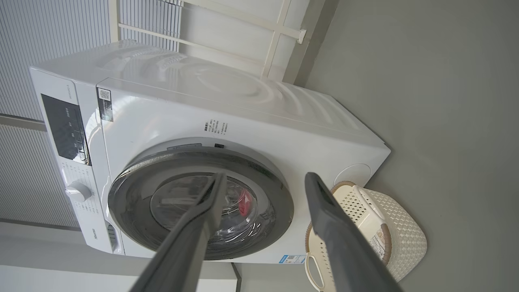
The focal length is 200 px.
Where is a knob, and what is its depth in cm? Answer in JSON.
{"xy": [76, 191], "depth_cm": 49.2}
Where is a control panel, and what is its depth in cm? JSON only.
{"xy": [64, 125], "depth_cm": 40.8}
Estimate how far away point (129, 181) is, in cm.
43.6
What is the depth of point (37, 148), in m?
1.39
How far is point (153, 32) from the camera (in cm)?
116.8
